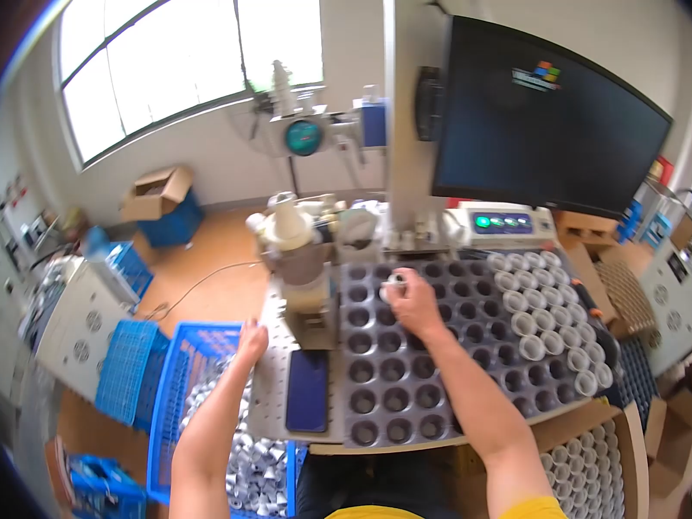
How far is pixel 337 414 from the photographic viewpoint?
393 millimetres

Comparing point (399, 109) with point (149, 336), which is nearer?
point (399, 109)

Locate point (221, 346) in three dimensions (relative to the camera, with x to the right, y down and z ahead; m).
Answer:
(-0.622, 0.416, 1.155)

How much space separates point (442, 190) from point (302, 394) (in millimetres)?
447

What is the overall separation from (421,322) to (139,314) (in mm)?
1889

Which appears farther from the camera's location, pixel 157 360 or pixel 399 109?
pixel 157 360

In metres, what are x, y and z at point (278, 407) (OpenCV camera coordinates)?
(-0.131, 0.268, 0.425)

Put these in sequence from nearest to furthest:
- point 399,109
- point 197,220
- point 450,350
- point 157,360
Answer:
point 450,350 → point 399,109 → point 157,360 → point 197,220

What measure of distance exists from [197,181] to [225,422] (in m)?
2.13

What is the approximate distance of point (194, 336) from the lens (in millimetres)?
1084

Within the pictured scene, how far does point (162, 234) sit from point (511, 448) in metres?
2.66

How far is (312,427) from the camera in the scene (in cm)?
38.9

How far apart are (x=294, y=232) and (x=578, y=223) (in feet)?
8.32

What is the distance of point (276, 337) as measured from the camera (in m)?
0.53

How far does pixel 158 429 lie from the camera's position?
2.235 ft

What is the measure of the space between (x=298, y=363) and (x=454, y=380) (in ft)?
0.94

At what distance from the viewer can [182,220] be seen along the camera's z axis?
2.01 meters

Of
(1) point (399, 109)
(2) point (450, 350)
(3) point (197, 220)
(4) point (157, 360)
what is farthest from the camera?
(3) point (197, 220)

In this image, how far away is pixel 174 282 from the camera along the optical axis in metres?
1.89

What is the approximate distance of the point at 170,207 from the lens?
1.86m

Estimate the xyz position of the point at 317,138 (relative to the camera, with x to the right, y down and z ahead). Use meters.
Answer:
(-0.066, -0.260, 0.531)

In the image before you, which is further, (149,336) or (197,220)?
(197,220)

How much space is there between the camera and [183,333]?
103.2cm
